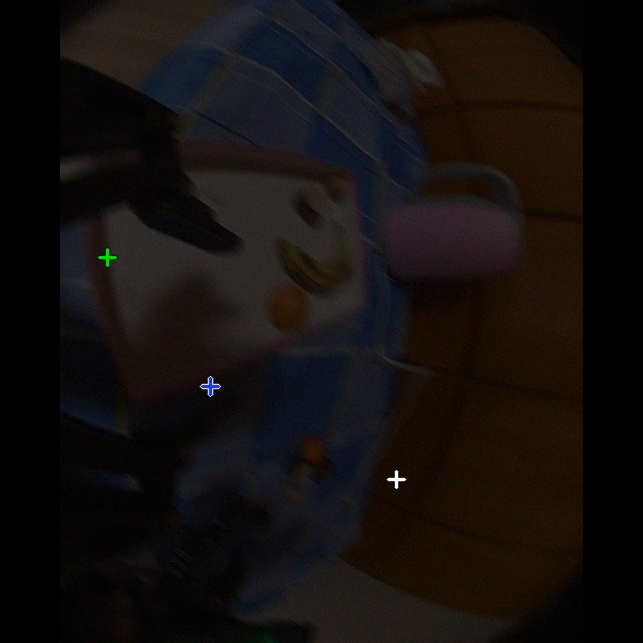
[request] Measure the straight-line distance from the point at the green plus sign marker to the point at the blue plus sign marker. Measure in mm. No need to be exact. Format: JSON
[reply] {"value_mm": 145}
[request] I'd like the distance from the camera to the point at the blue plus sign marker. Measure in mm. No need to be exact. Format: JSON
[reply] {"value_mm": 215}
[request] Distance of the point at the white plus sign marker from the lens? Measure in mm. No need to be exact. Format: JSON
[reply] {"value_mm": 504}
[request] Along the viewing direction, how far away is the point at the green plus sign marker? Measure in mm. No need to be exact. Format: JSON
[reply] {"value_mm": 136}
